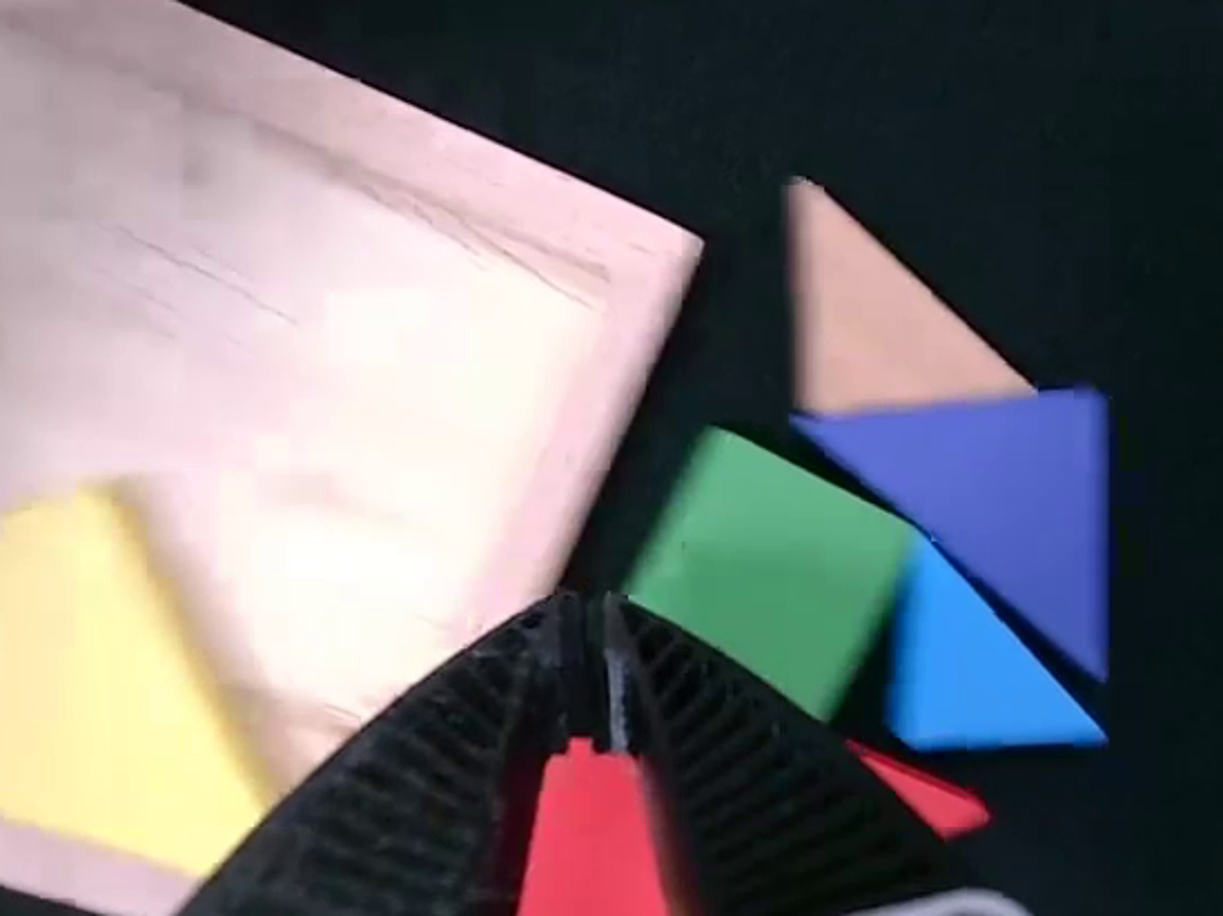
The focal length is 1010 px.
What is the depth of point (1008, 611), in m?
0.17
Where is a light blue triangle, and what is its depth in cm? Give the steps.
Position in the image: (961, 669)
Opposite edges: (902, 739), (1015, 635)
Size in pixels = √((1015 − 902)² + (739 − 635)²) = 154 px
Actual size ≈ 2.5 cm
Depth = focal length × actual size ÷ size in pixels = 1010 × 2.5 ÷ 154 = 16.4 cm
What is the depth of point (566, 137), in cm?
15.3
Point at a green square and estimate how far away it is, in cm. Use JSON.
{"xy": [769, 569], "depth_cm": 15.8}
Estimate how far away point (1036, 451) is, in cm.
16.3
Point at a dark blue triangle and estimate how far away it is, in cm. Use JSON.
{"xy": [983, 495], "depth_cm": 16.3}
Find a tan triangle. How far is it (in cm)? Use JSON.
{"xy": [872, 330], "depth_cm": 15.9}
